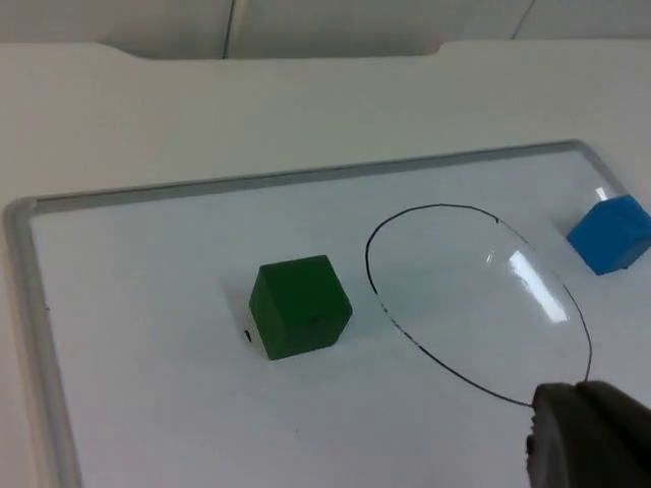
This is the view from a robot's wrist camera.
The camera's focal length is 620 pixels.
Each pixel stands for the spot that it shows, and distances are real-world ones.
**Let me check the distance from the spot at pixel (70, 297) to the spot at pixel (633, 337). Reply in plain English.**
45.3 cm or so.

**Give me the range from the camera to the spot at pixel (502, 398). Reply in plain English.**
Roughly 46.5 cm from the viewpoint.

**Please verify whether the lens is less than 20 cm from the spot at pixel (263, 392). Answer yes or no.**
no

**Work out how far the spot at pixel (127, 17) is from the camera's viewpoint. Reply in plain English.**
60.5 cm.

